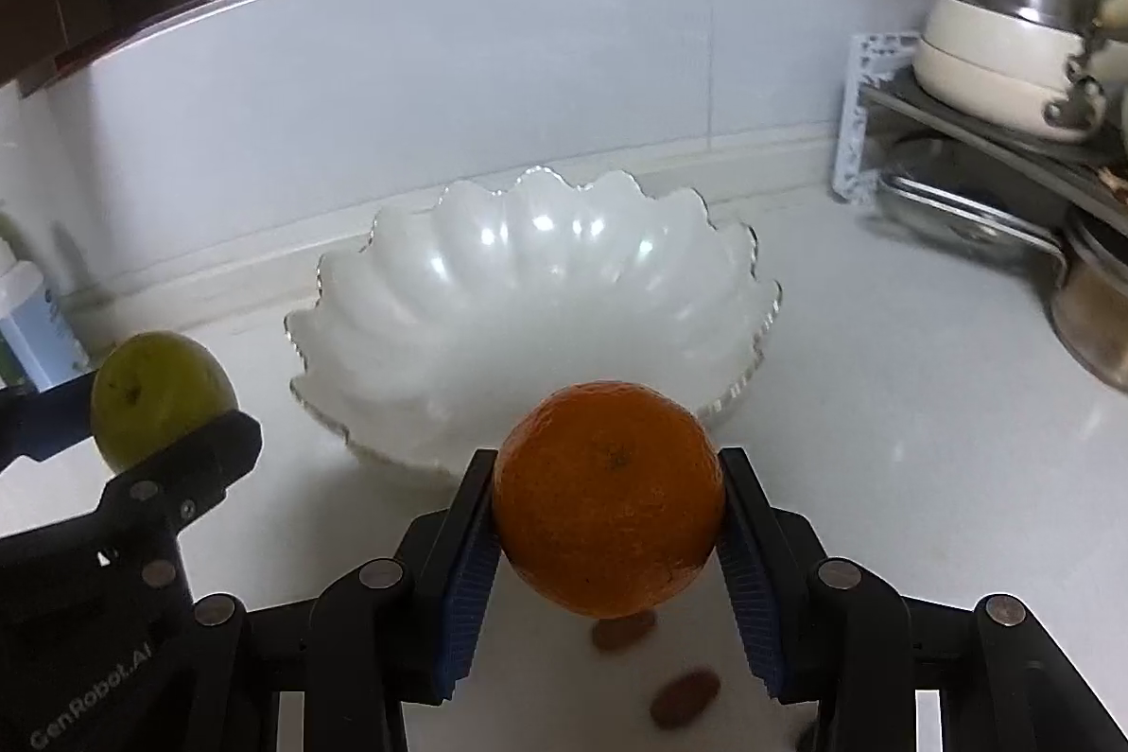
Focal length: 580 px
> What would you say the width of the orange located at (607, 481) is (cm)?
approximately 4.0cm
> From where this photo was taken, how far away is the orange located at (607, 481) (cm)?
approximately 9.2cm
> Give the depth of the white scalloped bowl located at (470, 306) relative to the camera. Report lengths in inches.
approximately 16.2in
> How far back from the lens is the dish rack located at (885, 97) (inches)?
approximately 16.6in
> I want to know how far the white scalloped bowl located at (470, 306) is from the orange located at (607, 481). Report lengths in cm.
approximately 33.4cm
